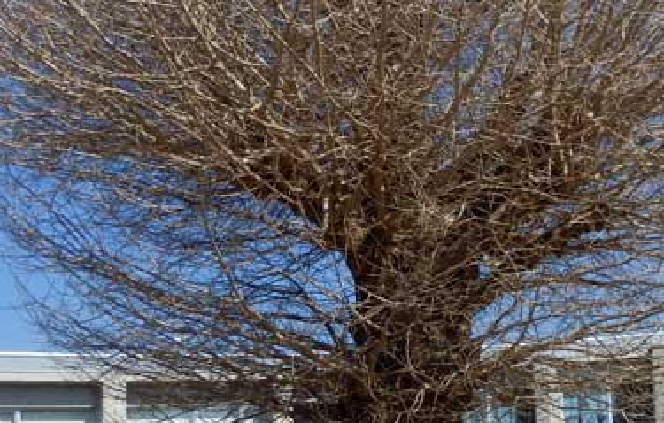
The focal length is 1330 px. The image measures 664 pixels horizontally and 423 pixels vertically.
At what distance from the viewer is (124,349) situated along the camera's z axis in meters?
10.8

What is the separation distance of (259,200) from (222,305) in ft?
3.02

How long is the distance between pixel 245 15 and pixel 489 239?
2374mm

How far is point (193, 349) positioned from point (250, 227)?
106 centimetres

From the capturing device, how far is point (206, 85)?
9.57 meters

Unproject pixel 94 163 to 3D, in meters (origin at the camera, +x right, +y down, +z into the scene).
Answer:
(-1.87, -0.37, 10.75)

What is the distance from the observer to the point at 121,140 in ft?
33.4

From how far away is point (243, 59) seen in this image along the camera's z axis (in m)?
9.19

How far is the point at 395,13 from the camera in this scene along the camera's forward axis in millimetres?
9263

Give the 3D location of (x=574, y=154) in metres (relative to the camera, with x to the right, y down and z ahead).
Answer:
(1.78, -0.42, 9.70)

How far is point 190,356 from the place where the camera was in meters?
10.3

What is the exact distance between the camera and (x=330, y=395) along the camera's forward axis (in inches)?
407

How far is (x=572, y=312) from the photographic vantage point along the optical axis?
10.0 m

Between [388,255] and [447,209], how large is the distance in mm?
627

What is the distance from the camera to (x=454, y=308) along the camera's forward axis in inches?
386

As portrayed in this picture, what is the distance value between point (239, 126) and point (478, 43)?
1800mm

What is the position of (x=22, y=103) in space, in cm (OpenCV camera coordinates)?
(-241, -84, 1068)

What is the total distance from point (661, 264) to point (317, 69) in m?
3.30
